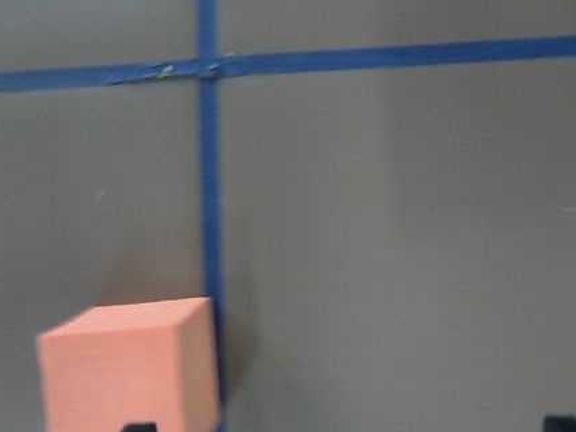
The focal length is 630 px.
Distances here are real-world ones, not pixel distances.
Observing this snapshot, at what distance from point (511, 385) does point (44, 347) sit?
0.218 metres

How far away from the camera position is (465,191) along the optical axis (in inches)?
12.04

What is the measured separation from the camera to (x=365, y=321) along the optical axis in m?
0.313

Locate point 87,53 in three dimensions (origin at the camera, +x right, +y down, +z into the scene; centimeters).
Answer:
(-9.8, -8.0, 31.0)

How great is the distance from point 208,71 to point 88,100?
61 millimetres

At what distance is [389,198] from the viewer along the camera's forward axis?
0.308m

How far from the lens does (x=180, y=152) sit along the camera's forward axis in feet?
1.021

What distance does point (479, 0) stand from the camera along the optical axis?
299 millimetres

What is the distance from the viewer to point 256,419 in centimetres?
32.0

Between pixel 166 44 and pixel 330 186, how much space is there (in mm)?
106

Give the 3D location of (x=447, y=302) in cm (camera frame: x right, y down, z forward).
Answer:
(7.9, 4.3, 31.0)

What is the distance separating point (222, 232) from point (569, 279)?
172mm

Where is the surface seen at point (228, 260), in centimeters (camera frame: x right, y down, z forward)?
(-3.0, 2.2, 31.5)

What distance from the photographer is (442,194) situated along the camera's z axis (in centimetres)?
30.7

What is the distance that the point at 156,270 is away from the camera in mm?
317

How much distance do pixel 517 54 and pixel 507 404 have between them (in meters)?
0.171

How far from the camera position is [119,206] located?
1.033 feet
